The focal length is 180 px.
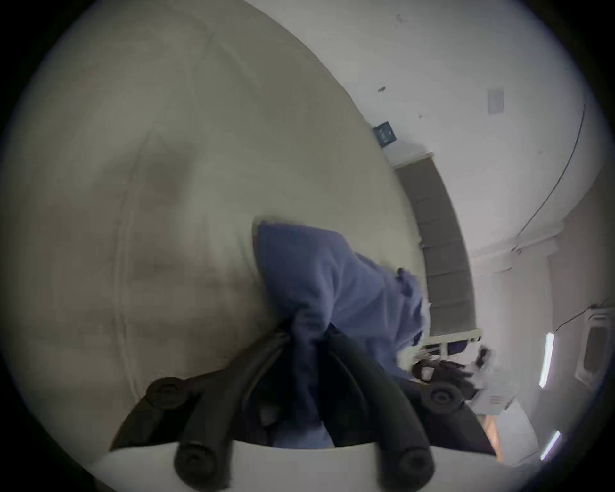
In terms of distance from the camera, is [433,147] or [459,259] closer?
[459,259]

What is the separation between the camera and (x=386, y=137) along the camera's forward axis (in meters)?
0.97

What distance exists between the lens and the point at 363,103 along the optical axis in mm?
770

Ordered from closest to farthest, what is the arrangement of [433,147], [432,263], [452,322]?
1. [452,322]
2. [432,263]
3. [433,147]

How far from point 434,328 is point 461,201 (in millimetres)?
1700

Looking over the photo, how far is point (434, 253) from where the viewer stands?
2.762ft

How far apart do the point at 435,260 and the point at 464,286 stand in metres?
0.22

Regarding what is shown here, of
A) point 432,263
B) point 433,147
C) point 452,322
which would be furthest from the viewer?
point 433,147

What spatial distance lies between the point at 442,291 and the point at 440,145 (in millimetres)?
1026

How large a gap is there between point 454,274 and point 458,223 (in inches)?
11.47

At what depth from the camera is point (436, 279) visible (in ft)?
2.62

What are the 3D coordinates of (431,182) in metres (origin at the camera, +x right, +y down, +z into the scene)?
(0.792, -0.413, 0.946)

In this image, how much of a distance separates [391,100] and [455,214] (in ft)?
2.42

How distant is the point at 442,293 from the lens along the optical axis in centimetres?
75.8

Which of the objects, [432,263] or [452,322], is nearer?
[452,322]

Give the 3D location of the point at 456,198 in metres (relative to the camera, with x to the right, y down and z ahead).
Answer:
(1.657, -0.536, 1.536)

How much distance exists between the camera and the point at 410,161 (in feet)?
3.55

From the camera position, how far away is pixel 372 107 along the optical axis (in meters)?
0.78

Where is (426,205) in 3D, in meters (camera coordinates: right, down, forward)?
(0.722, -0.251, 0.934)

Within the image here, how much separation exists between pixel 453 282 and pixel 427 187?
23.90 inches

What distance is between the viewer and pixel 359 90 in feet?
2.27

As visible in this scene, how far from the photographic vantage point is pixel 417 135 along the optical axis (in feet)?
3.02

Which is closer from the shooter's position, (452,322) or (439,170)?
(452,322)
